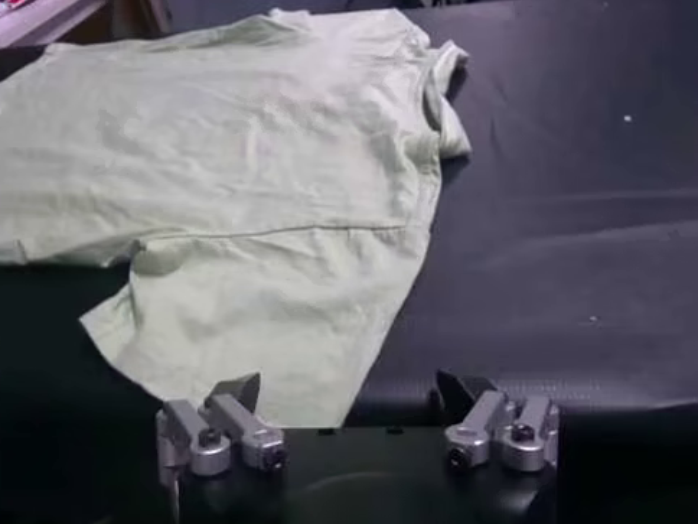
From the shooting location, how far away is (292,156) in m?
0.375

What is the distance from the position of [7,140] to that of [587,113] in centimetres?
51.8

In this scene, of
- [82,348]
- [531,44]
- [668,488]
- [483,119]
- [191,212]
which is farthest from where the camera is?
[531,44]

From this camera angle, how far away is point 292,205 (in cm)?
33.0

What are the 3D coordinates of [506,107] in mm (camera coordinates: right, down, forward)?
(134, -132, 414)

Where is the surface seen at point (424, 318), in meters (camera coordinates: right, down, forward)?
(0.041, 0.031, 0.261)

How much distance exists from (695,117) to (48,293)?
0.489 metres

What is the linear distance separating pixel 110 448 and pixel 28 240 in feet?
0.569

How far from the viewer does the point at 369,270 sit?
0.285 metres

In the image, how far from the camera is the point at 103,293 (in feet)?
0.952

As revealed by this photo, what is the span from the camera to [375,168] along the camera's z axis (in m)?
0.356

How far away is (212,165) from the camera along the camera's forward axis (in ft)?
1.228

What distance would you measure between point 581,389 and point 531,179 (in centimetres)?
16.5

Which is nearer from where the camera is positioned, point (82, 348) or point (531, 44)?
point (82, 348)

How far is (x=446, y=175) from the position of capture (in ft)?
1.150

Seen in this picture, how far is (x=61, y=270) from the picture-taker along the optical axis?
0.308 metres

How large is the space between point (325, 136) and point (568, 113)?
0.660ft

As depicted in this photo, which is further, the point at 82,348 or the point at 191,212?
the point at 191,212

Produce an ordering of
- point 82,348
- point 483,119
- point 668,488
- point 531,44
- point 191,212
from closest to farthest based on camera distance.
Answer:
point 668,488, point 82,348, point 191,212, point 483,119, point 531,44

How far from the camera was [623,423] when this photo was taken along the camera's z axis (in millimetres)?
219

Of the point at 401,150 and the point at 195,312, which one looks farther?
the point at 401,150

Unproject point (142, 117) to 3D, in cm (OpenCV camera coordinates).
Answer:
(-19.4, -13.5, 43.7)

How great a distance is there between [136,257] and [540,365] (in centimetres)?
24.0
